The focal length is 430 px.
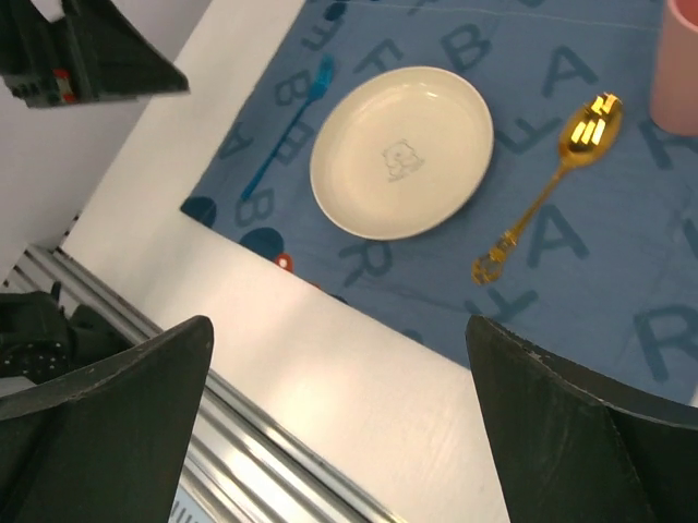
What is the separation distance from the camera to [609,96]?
37.1 cm

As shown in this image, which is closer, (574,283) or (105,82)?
(105,82)

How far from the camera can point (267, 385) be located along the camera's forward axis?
454 mm

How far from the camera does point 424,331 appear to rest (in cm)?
40.1

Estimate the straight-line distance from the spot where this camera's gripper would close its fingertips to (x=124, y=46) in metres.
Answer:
0.274

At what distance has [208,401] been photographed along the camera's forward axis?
0.477m

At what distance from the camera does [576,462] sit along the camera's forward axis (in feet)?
0.264

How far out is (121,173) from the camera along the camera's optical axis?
26.43 inches

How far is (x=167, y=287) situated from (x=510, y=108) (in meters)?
0.460

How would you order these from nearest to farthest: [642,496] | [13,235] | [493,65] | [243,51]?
[642,496], [493,65], [243,51], [13,235]

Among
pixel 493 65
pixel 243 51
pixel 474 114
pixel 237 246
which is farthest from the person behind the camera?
pixel 243 51

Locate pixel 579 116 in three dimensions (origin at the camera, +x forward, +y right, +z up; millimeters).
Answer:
(383, 209, 135)

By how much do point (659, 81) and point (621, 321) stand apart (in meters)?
0.195

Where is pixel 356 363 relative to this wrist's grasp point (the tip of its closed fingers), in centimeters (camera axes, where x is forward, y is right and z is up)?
(27.3, 1.1, -7.7)

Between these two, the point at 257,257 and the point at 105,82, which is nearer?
the point at 105,82

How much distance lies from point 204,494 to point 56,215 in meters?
0.555

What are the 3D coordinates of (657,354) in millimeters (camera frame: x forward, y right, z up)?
(324, 237, -69)

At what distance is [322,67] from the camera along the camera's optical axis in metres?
0.559

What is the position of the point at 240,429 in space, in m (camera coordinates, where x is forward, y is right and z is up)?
(0.450, -0.115, -0.174)

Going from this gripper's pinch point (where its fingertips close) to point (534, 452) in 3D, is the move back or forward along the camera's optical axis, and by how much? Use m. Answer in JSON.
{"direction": "back", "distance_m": 0.052}

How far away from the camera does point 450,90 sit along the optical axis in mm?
447

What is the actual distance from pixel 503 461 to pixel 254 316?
399mm

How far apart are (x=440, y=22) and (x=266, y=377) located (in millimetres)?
457

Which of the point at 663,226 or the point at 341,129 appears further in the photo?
the point at 341,129

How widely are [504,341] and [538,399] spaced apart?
2.4 centimetres

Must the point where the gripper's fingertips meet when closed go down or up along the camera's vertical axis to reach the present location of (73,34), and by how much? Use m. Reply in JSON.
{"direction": "up", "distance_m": 0.163}

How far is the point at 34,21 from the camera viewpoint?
26.8cm
